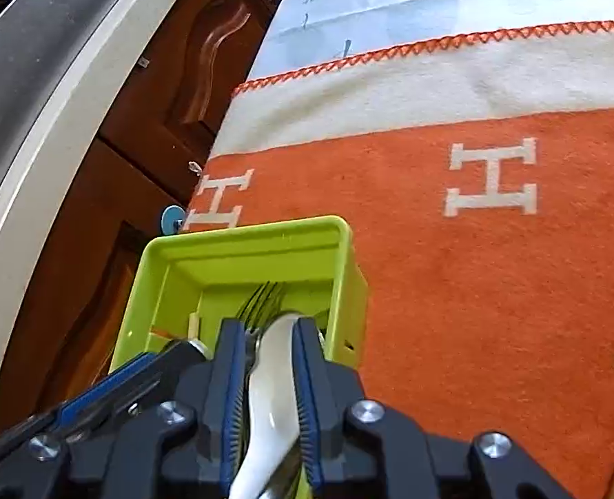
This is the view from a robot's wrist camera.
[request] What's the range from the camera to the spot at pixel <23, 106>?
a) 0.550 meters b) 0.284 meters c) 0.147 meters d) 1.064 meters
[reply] b)
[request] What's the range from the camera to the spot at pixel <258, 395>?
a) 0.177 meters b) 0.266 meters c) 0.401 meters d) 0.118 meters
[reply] a)
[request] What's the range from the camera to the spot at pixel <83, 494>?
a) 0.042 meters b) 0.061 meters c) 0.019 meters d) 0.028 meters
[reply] b)
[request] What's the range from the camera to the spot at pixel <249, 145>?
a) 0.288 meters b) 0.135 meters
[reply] a)
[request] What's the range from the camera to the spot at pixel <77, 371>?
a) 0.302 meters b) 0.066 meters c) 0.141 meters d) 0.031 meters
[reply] a)
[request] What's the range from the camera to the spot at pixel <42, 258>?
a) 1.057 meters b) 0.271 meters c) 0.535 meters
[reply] b)
